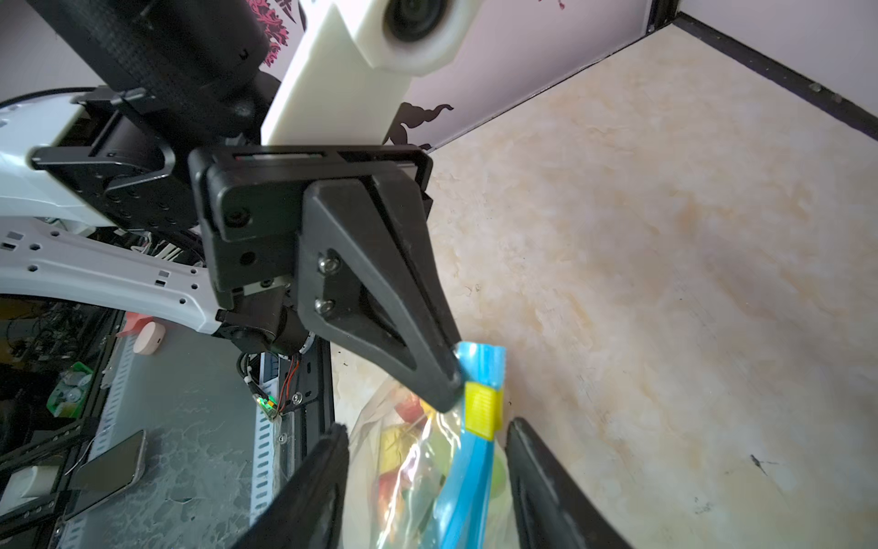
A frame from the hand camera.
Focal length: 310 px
Prompt: I need to line up with the light-blue zipper seen at (471, 475). How far sideways, in inches?
Response: right 0.5 inches

Prompt: Relative to the hand, does the yellow slider seen at (483, 409) fall on the left or right?
A) left
B) right
Response: B

